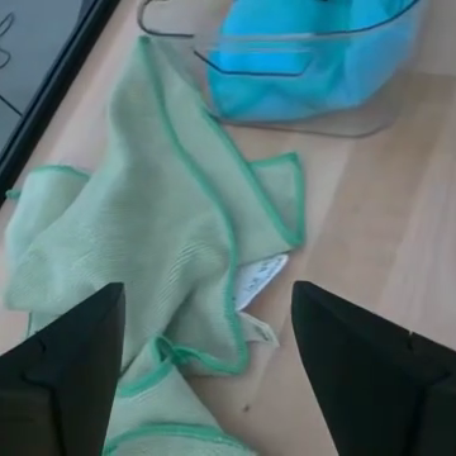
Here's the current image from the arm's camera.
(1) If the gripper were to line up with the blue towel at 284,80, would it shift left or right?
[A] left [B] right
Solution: B
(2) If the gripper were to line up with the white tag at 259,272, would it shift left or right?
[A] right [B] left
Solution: A
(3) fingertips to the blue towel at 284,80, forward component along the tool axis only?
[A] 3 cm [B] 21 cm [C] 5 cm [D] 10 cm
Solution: B
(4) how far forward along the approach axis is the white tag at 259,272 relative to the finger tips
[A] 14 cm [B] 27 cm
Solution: A
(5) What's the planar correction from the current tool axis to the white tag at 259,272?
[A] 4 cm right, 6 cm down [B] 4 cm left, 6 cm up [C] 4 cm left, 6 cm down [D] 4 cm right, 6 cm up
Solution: A
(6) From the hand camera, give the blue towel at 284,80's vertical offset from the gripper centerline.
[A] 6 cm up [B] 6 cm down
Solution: A
